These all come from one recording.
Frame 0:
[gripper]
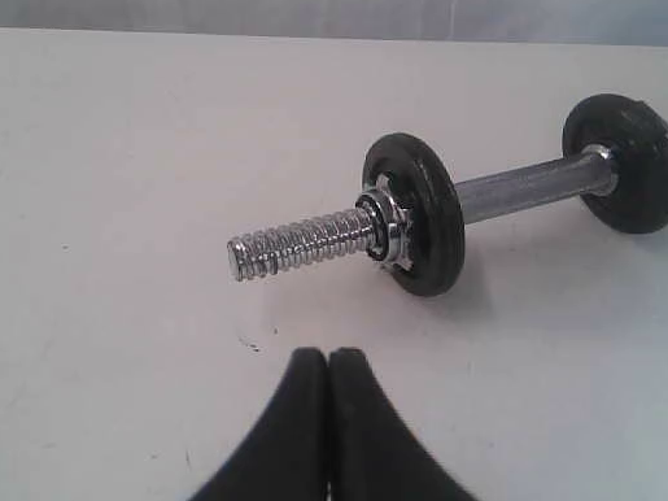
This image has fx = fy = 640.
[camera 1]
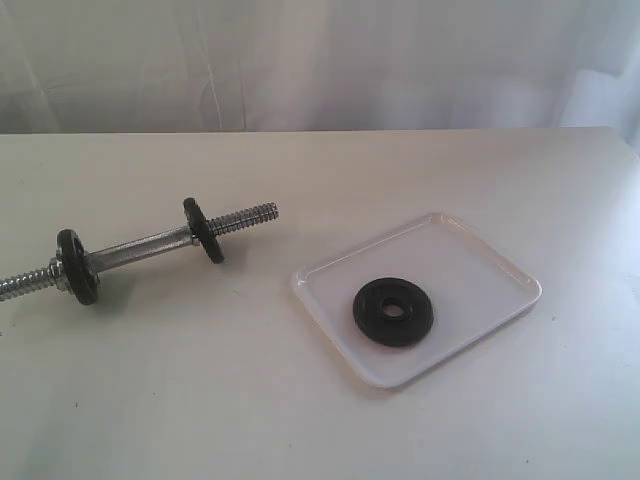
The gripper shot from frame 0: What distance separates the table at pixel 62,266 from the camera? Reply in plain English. The camera's distance to the table at pixel 62,266 comes out to 37.2 cm.
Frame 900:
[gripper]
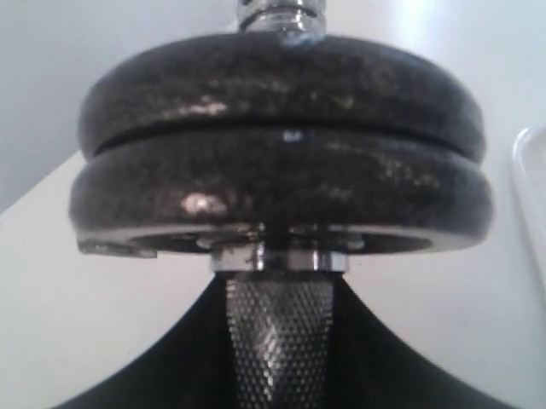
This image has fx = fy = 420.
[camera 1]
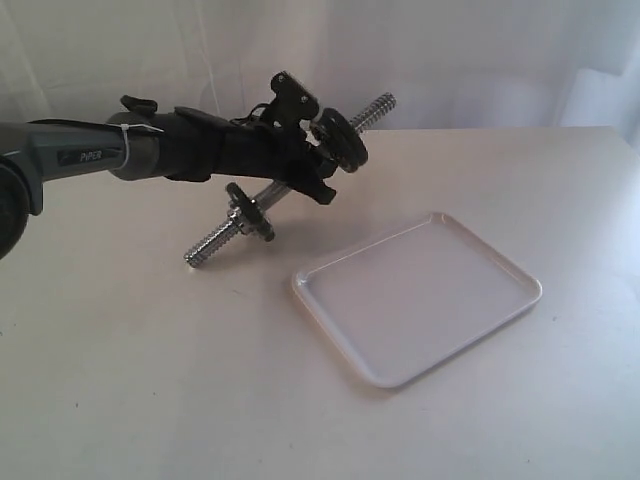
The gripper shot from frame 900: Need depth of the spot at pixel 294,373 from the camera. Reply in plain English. The camera sees the spot at pixel 294,373 at a depth of 8.2 cm.
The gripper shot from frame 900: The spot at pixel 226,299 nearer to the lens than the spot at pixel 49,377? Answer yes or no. Yes.
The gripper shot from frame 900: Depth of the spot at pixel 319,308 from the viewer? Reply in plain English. From the lens, the spot at pixel 319,308 is about 8.5 cm away.
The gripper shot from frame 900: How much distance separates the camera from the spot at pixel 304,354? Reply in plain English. The photo places the spot at pixel 304,354 at a depth of 8.2 cm.
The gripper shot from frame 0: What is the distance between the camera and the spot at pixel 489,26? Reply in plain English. Along the camera's viewing axis, the spot at pixel 489,26 is 72.1 cm out.
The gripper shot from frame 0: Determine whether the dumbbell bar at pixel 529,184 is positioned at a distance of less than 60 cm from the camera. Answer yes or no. Yes.
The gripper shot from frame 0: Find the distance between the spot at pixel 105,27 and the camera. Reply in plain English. The range from the camera to the spot at pixel 105,27 is 73.1 cm.
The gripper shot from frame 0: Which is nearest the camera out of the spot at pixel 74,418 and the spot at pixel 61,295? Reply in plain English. When the spot at pixel 74,418 and the spot at pixel 61,295 are compared by distance to the camera, the closer is the spot at pixel 74,418.
